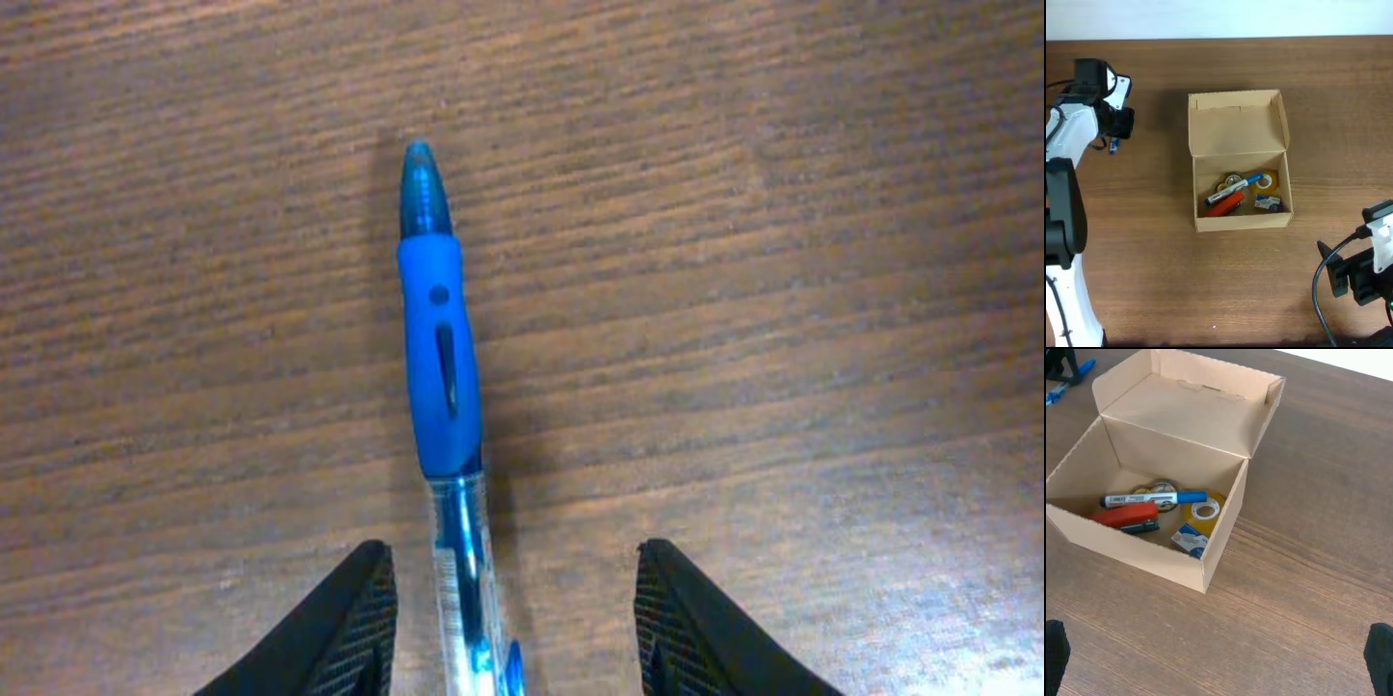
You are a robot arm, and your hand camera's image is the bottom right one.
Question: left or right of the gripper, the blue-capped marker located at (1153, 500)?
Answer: The answer is left.

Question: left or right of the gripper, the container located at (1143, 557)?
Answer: The answer is left.

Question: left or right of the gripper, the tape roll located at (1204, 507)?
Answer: The answer is left.

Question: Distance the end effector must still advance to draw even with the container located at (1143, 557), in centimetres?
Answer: It's 22.2 centimetres.

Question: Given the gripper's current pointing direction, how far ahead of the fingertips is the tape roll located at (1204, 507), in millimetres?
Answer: Around 315 millimetres to go.

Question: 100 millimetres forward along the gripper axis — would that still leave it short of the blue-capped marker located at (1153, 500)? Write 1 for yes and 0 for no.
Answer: 1

